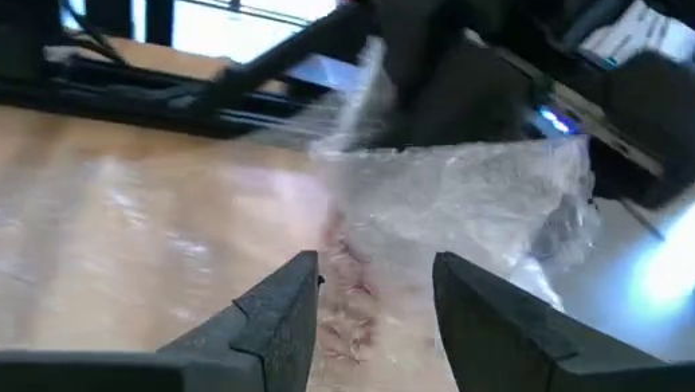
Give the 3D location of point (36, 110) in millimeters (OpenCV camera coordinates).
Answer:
(-249, -68, 335)

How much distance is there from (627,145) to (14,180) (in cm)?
33.9

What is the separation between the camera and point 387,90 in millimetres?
203

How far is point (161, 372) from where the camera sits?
3.4 centimetres

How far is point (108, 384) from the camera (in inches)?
1.35

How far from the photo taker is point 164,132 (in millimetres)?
367

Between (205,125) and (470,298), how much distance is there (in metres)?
0.34

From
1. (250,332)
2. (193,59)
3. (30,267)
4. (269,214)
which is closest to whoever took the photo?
(250,332)

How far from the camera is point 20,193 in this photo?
268 mm

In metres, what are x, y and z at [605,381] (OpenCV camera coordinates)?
(0.028, 0.020, 0.048)

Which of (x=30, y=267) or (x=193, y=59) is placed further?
(x=193, y=59)

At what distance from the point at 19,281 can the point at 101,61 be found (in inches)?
9.64

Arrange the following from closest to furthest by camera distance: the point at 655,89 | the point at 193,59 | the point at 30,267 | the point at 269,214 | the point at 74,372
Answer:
the point at 74,372 < the point at 655,89 < the point at 30,267 < the point at 269,214 < the point at 193,59

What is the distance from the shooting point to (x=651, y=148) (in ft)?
0.50

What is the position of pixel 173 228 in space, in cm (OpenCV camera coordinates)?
(-11.7, 2.2, 28.7)

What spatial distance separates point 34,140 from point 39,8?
0.306ft

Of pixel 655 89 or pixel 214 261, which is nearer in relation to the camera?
pixel 655 89

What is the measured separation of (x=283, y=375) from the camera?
0.224 feet

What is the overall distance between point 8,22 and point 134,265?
8.00 inches

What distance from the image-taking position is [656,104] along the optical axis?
15.3 centimetres

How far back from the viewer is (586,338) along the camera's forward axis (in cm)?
6.6

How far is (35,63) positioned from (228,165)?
0.16 meters

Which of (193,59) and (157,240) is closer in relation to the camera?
(157,240)
